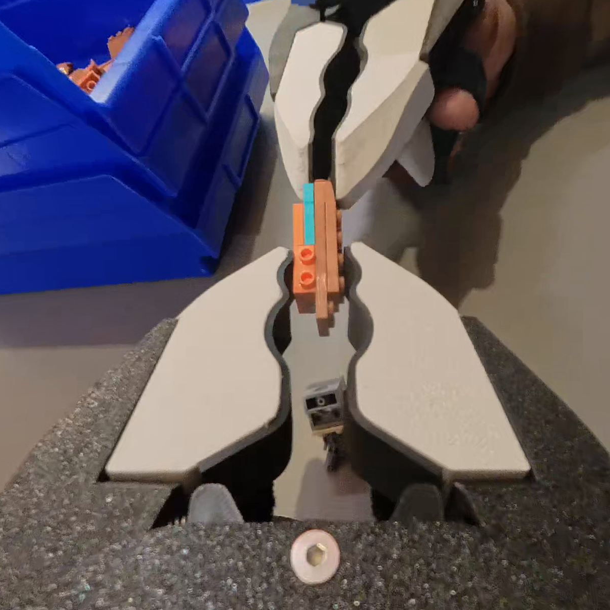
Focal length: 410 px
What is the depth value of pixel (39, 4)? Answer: 0.311 meters
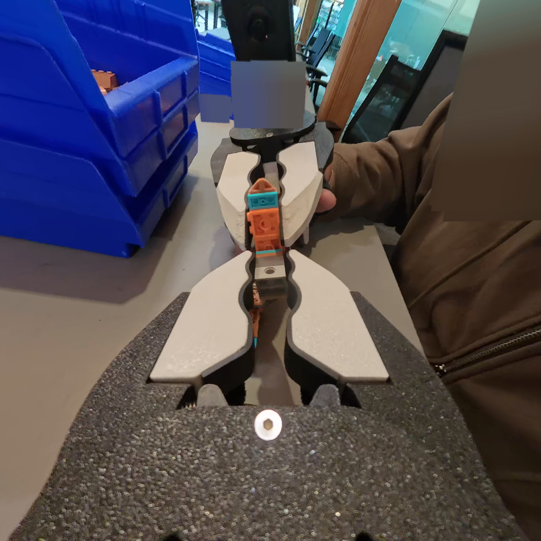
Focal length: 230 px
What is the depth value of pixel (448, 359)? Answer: 0.219 meters
